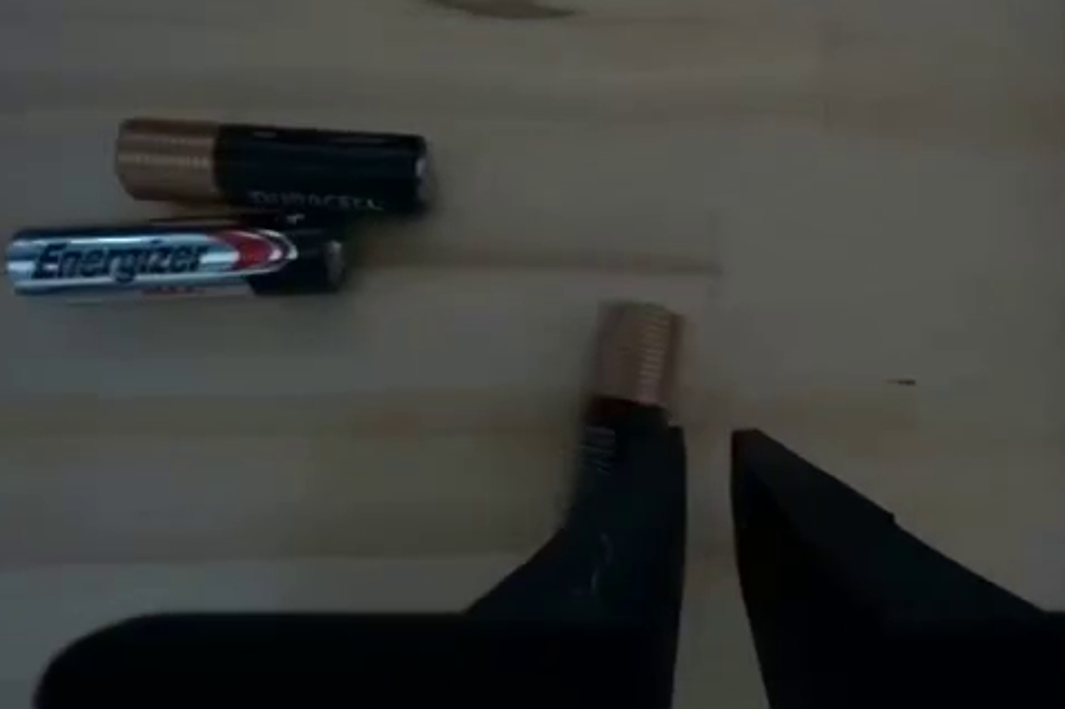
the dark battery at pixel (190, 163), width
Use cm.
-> 1.3 cm
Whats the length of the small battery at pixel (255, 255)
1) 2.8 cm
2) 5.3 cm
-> 2
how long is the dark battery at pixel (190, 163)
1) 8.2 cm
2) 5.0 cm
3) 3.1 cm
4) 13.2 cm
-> 2
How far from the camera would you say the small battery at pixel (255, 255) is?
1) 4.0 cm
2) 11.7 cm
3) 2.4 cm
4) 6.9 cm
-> 2
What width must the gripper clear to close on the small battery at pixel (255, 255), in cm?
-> 1.3 cm
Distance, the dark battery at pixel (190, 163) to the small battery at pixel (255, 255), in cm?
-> 2.0 cm
